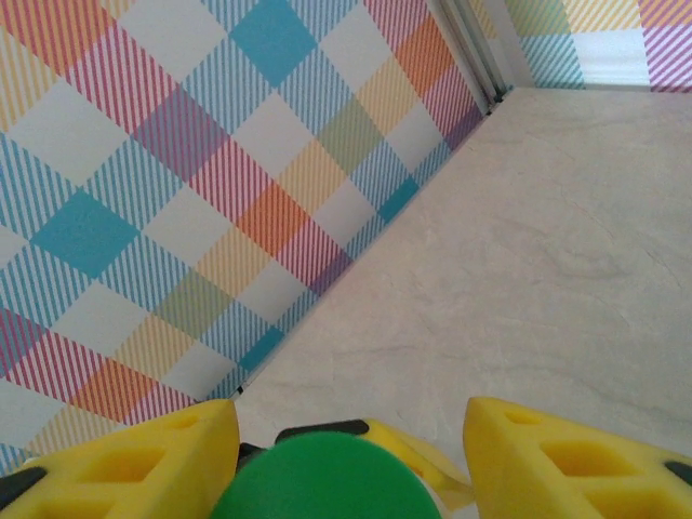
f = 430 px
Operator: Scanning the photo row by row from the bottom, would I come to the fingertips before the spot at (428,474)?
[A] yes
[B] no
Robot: B
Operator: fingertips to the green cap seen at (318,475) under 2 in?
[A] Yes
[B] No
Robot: A
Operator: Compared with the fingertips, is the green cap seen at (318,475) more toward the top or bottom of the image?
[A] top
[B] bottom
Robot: B
